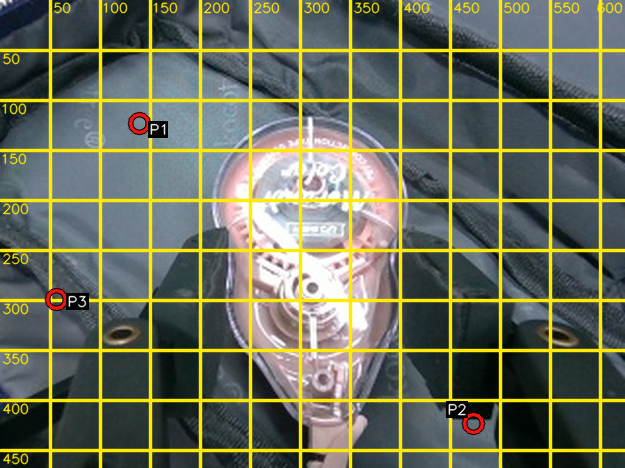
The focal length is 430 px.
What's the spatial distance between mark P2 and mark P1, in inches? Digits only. 5.3
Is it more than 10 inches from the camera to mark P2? no
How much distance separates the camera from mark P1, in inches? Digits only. 5.4
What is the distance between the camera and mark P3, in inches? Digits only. 4.2
